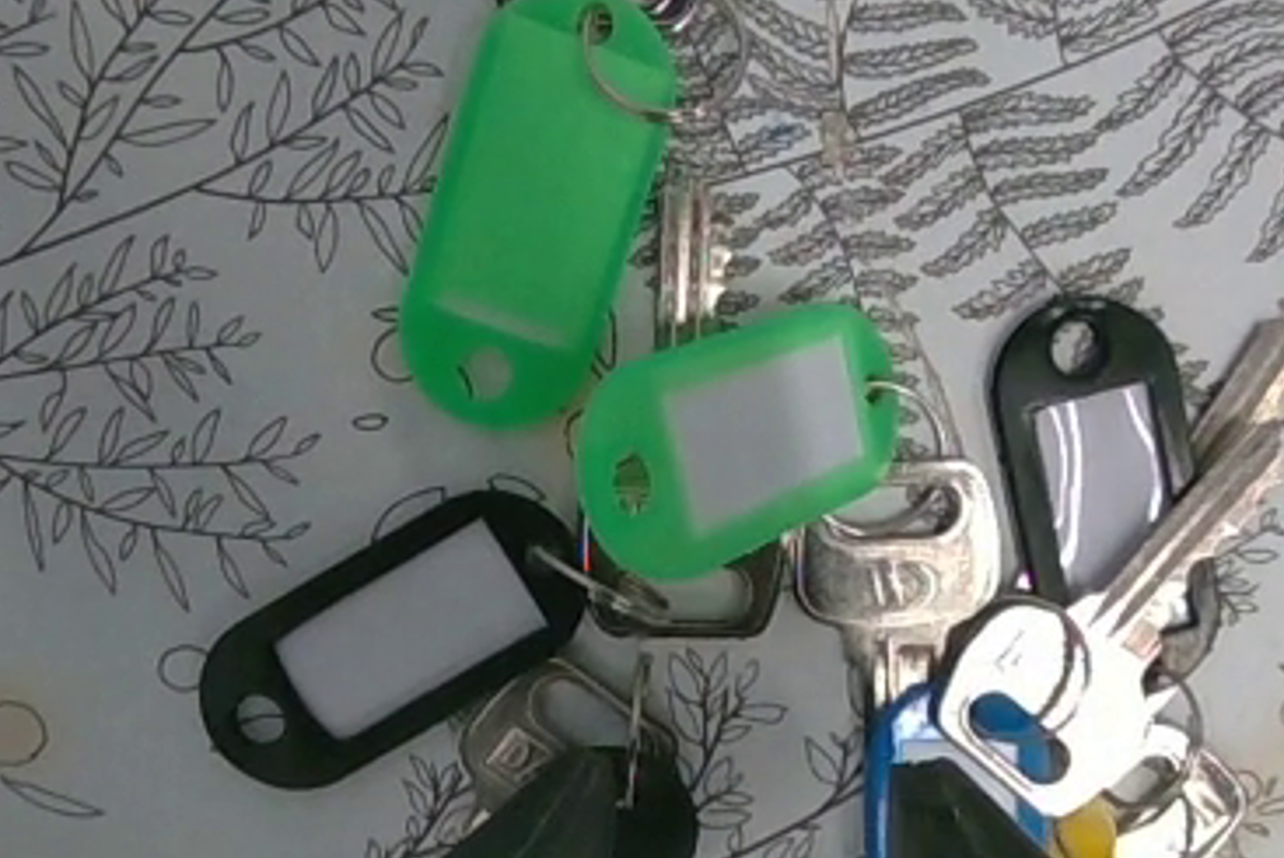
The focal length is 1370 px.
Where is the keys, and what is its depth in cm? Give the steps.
Location: (900, 583)
Edge pixels: (836, 625), (994, 510)
Size in the image = √((994 − 836)² + (625 − 510)²) = 195 px
Real size ≈ 2.3 cm
Depth = focal length × real size ÷ size in the image = 1370 × 2.3 ÷ 195 = 16.2 cm
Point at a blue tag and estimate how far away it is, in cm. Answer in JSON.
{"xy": [995, 723], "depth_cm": 16.3}
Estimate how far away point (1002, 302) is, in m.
0.158
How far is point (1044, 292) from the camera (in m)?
0.158
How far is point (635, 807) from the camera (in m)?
0.161
